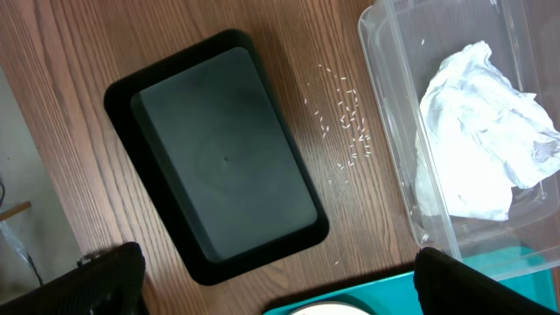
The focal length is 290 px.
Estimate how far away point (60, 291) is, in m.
0.06
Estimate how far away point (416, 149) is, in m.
0.36
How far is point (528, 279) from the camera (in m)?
0.39
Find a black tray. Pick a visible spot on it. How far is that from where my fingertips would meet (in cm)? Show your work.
Where the fingertips would meet: pixel (278, 259), depth ≈ 9.5 cm
Black tray: pixel (201, 138), depth ≈ 37.0 cm
Ahead = object depth - fingertip depth = 37.0 - 9.5 = 27.5 cm
Right of the fingertips ≈ -10.2 cm
Down from the fingertips ≈ -6.0 cm
Distance = sqrt(ahead^2 + right^2 + down^2) = sqrt(27.5^2 + (-10.2)^2 + (-6.0)^2) = 29.9 cm
